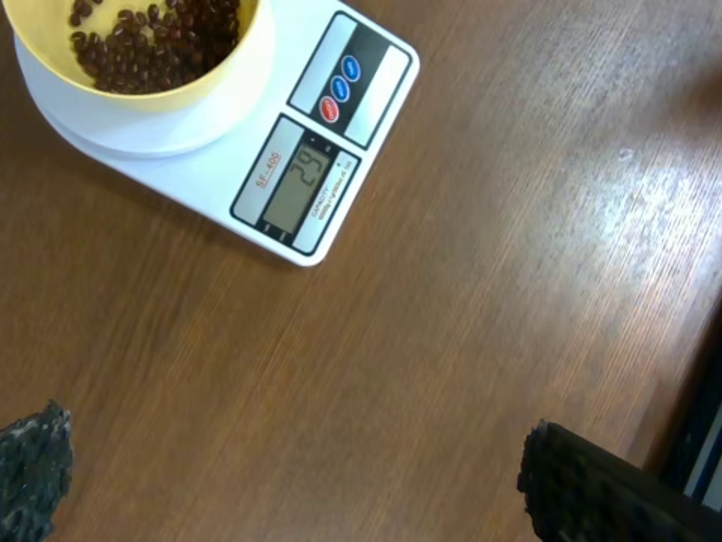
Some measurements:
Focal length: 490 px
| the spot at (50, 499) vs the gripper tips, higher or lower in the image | lower |
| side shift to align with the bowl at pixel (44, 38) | 0.126 m to the left |
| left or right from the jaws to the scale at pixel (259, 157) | left |
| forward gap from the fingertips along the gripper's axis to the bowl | 0.190 m |
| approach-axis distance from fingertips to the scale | 0.215 m |
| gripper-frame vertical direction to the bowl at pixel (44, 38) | up |
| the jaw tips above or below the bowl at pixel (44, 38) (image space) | below |
